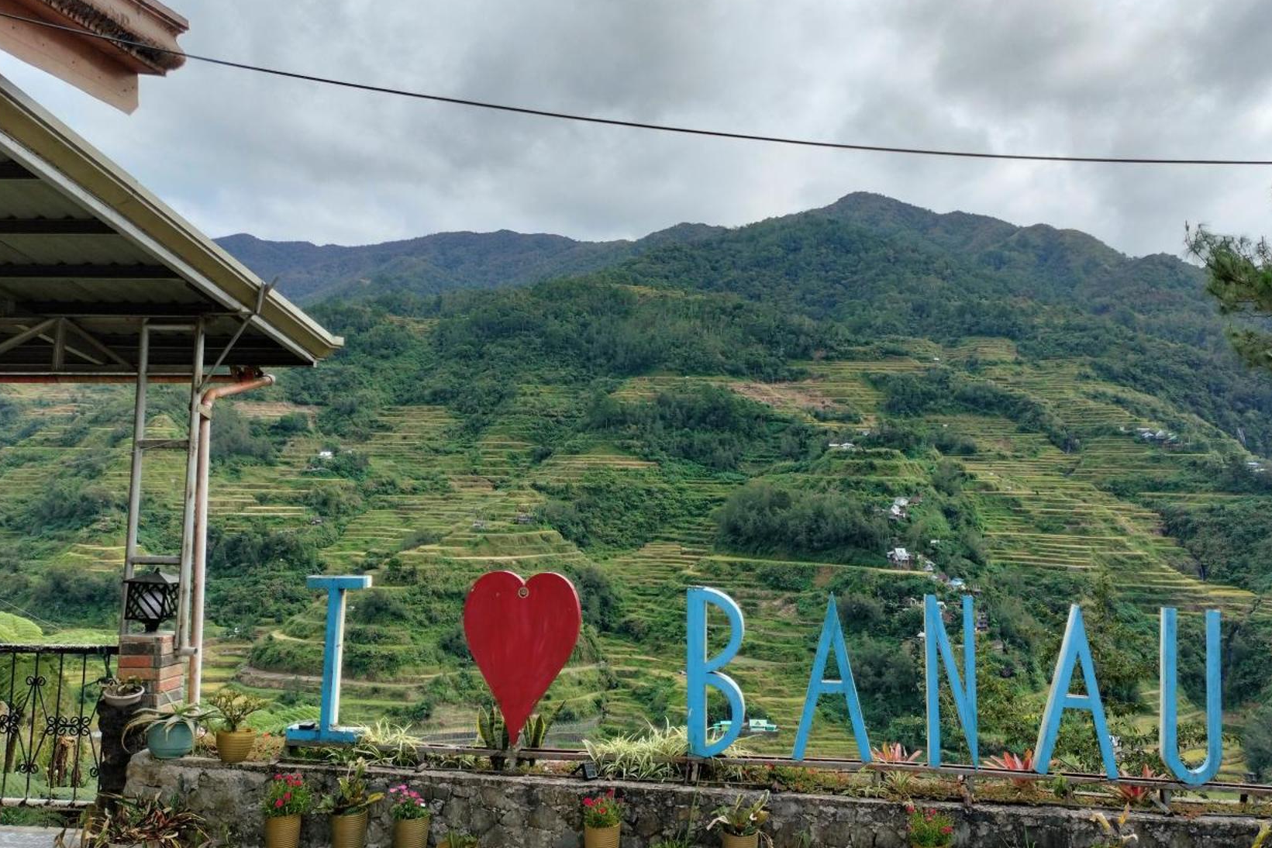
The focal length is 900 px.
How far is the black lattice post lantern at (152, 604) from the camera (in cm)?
460.2
